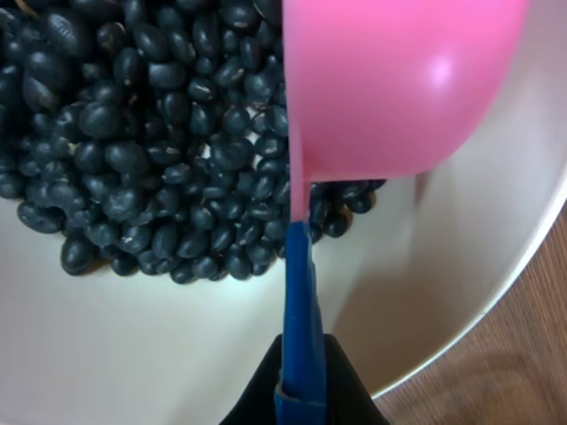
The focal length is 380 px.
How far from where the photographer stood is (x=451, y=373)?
23.9cm

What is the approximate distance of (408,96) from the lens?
83 mm

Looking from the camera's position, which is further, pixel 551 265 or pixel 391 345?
pixel 551 265

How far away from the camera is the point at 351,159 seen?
92 millimetres

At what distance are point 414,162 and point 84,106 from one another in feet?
0.282

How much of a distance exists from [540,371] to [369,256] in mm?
207

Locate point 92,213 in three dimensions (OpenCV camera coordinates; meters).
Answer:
(-0.055, 0.000, 0.114)

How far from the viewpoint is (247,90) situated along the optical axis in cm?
11.5

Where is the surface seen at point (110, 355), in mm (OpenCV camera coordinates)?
(-50, 42, 115)

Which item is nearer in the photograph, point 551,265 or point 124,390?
point 124,390

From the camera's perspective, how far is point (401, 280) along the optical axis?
11.3 centimetres

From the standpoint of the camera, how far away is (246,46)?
108mm

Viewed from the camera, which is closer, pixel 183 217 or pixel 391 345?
pixel 391 345

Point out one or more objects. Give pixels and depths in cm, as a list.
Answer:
- pink scoop [406, 82]: 8.1 cm

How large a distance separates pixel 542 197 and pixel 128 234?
111 millimetres

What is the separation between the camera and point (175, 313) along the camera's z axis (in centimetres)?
13.1

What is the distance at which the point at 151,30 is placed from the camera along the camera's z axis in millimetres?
103

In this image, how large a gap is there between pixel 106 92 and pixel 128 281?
6.4 centimetres
